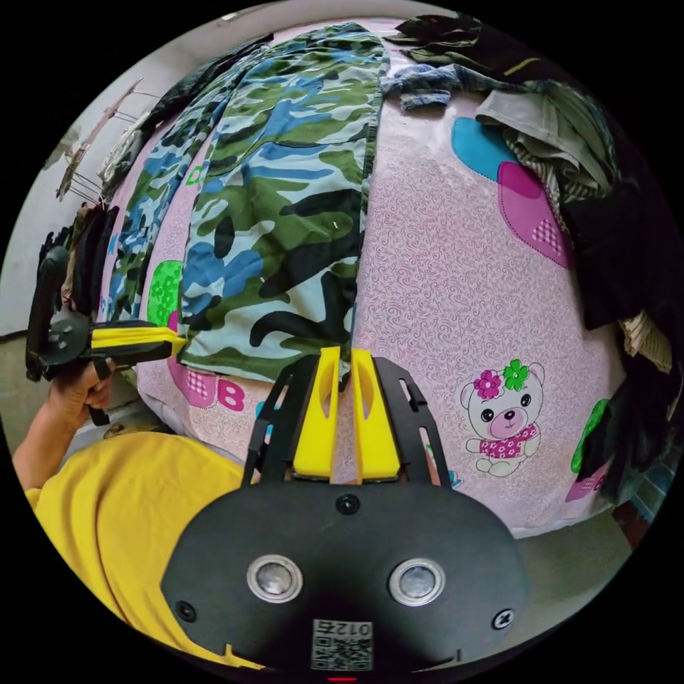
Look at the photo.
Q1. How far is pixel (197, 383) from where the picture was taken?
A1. 0.23m

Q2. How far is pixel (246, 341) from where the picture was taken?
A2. 0.20m

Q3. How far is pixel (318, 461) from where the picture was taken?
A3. 0.06m

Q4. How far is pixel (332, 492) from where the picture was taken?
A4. 0.05m

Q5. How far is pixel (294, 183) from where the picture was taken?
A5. 0.17m

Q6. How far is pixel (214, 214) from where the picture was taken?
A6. 0.19m

